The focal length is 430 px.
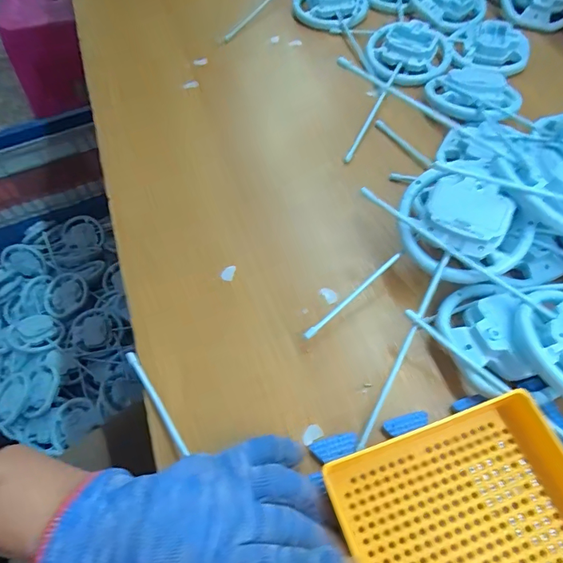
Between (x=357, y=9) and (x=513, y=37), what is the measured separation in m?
0.22

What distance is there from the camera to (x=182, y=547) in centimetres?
21.2

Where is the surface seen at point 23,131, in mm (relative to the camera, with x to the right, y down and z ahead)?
(-631, -365, 1067)

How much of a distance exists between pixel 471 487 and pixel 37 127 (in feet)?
3.90

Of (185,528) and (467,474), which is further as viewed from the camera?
(467,474)

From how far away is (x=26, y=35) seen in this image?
49.10 inches

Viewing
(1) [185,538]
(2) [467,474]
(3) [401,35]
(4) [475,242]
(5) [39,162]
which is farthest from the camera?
(5) [39,162]

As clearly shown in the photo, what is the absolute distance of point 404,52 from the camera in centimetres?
56.4

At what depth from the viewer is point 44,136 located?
1073 millimetres

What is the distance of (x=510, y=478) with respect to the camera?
278 millimetres

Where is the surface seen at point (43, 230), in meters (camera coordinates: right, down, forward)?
(-0.650, -0.137, 1.182)

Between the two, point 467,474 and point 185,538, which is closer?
point 185,538

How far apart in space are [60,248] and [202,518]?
1.11m

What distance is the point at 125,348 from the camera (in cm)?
90.7

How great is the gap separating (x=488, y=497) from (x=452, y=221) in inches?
7.85

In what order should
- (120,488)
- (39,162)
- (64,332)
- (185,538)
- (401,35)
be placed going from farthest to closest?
(39,162)
(64,332)
(401,35)
(120,488)
(185,538)

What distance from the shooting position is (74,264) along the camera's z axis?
1.06m

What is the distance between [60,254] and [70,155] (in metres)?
0.26

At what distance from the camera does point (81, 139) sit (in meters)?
1.11

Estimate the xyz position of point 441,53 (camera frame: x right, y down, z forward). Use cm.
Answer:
(21.2, -30.2, 57.3)

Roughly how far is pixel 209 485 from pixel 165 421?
95mm

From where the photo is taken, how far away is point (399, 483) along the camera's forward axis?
27.9cm
